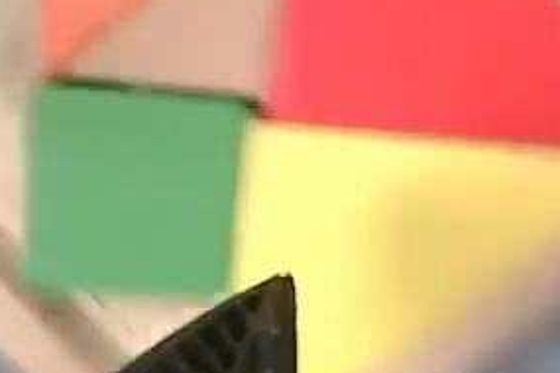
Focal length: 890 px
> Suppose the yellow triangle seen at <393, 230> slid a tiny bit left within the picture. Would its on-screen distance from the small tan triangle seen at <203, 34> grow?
no
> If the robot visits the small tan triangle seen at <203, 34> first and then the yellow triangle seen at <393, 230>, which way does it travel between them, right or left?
right
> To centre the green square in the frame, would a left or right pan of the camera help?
left
